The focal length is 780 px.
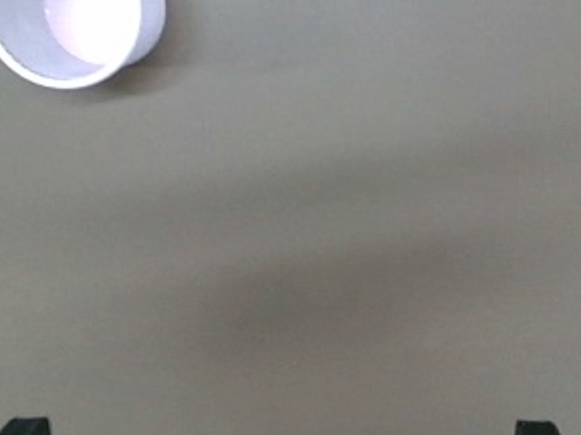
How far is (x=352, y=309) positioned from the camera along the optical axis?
0.579 metres

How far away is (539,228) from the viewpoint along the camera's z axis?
55.9 centimetres

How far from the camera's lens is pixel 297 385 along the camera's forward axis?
0.596 meters

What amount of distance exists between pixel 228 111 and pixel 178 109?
3.5 cm

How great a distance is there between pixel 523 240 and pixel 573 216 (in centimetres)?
4.0

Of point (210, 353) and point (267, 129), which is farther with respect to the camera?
point (210, 353)

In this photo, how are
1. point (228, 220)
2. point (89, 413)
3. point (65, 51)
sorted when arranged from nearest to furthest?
point (65, 51), point (228, 220), point (89, 413)

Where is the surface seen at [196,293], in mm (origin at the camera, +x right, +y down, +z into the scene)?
(-67, 54, 578)

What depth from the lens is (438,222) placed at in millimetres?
559

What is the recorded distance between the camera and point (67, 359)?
595mm

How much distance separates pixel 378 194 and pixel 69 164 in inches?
8.56

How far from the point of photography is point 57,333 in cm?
58.9

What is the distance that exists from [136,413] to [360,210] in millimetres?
228

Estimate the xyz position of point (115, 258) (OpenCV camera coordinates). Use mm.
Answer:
(-124, 28, 573)

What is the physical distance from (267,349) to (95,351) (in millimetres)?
125

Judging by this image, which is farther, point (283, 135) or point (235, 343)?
point (235, 343)

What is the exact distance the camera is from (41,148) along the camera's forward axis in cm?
55.2

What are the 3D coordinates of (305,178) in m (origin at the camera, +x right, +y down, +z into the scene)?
(0.011, -0.028, 0.553)

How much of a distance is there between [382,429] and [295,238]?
0.540 feet

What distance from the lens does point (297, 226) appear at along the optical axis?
56.3 cm

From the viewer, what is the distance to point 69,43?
0.521 metres

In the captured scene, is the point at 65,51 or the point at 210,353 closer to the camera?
the point at 65,51

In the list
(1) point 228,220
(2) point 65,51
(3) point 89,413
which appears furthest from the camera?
(3) point 89,413
